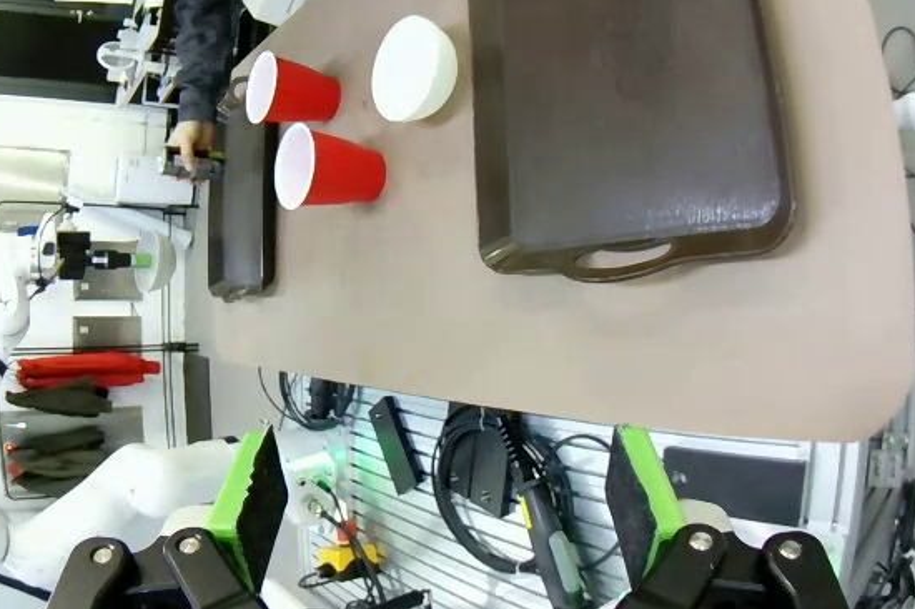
Input: Confirm or deny: the cup near (x=320, y=170) is wider than 16 cm. Return JSON.
Output: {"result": false}
Input: Range to the cup near (x=320, y=170) (cm)? Return JSON.
Output: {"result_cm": 64.0}
Input: Tell me the actual length of the cup near (x=320, y=170). Measure in cm. Return JSON.
Output: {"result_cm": 13.2}
